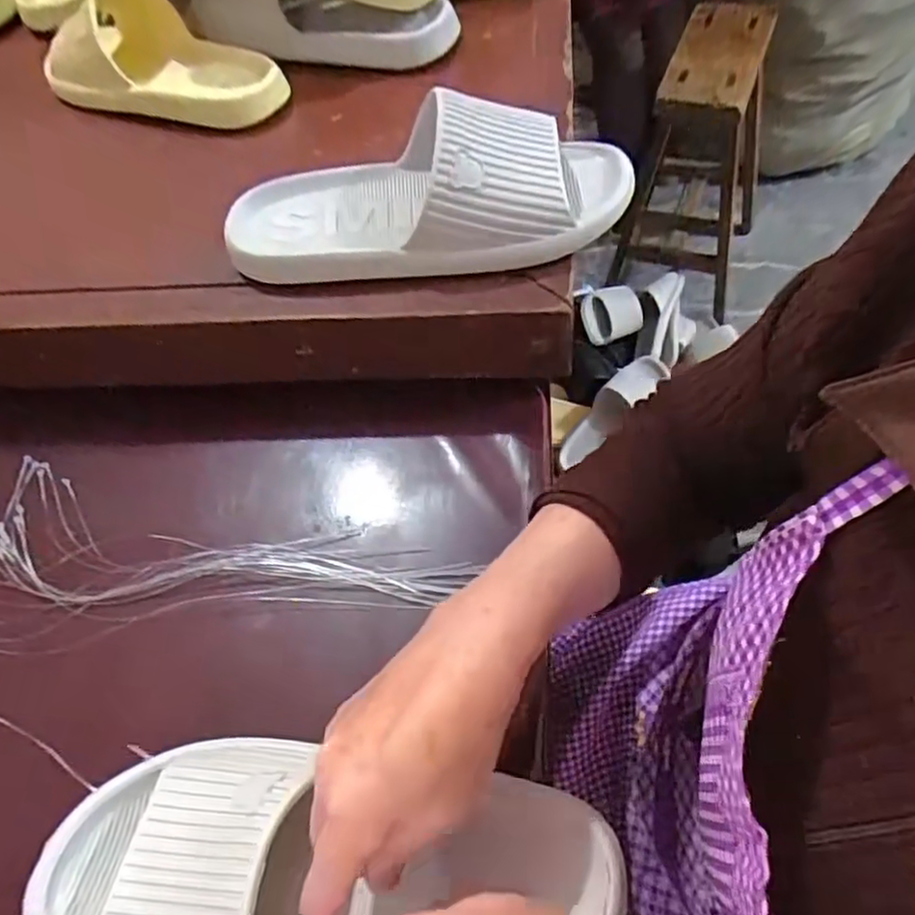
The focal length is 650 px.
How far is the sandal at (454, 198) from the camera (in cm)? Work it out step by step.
Opposite edges: (233, 203), (635, 177)
Actual span: about 26.4 cm
Span in pixels = sqrt((635 - 233)^2 + (203 - 177)^2) = 403 px
Distance from the camera = focal length * actual span / span in pixels = 650 * 26.4 / 403 = 42.6 cm
